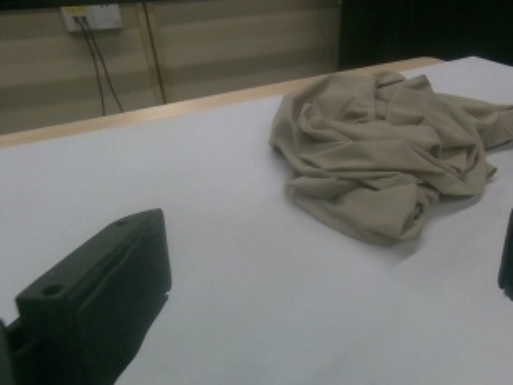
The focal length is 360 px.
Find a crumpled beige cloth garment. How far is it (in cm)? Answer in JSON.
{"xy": [390, 154], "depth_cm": 26.0}
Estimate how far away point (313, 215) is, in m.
0.27
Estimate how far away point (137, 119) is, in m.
0.47
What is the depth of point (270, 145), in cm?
35.9
